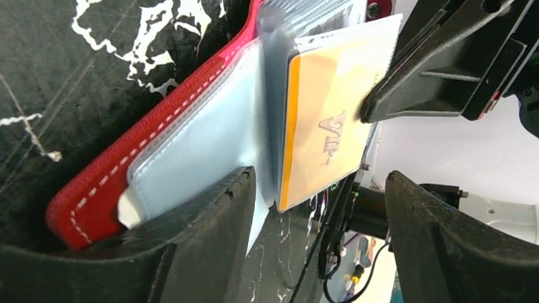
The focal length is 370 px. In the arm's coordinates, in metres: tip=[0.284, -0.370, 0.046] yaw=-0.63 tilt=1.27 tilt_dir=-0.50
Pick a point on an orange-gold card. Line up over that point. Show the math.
Orange-gold card: pixel (328, 128)
Spot straight below the gripper: (284, 167)
Offset right in the image ≈ 0.021 m
Offset up in the image ≈ 0.007 m
Image right, in the arm's axes = (cos(yaw), sin(yaw)) = (cos(-0.63), sin(-0.63)) = (0.808, -0.589)
Image up, in the arm's axes = (-sin(yaw), cos(yaw)) = (0.589, 0.808)
Move = offset right × image right + offset up × image up = 0.021 × (0.808, -0.589) + 0.007 × (0.589, 0.808) = (0.021, -0.007) m
Target = tip + move = (0.284, -0.370) + (0.021, -0.007) = (0.305, -0.377) m
Length of the move = √(0.021² + (-0.007)²) = 0.022 m
Already lined up (within 0.02 m)? 0.022 ≥ 0.02, so no
